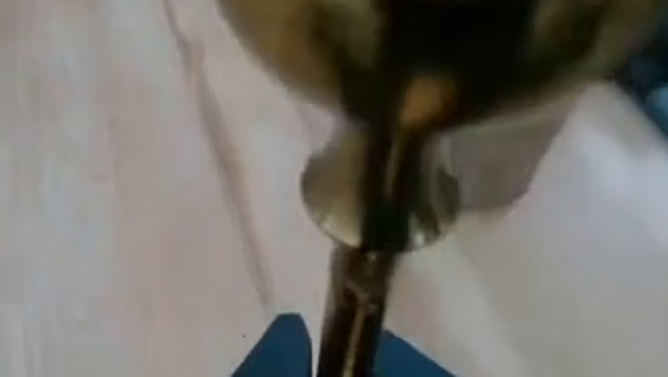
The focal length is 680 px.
The surface at 173,244 vs the surface at 423,178: is the first one farther from the camera? Write 1 for yes and 0 for no.

1

closest to cam between the surface at 254,242 and the gold candlestick near 381,151?

The gold candlestick near 381,151

Say how far the surface at 94,288 is from the gold candlestick near 381,151.

0.225 metres

What's the camera depth reading for the surface at 592,361?

0.276 metres

Measure how far the surface at 173,244 and the surface at 300,363 are from each other.

0.206 metres

Range to the surface at 94,288?

0.260 metres

What's the range from the camera to the surface at 388,176?

0.064 metres

